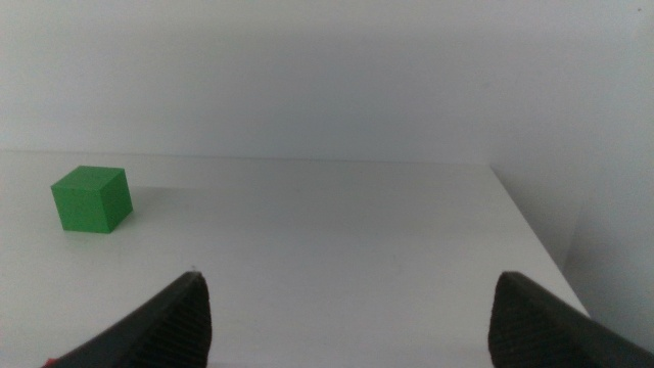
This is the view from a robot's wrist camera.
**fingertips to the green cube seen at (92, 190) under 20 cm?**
no

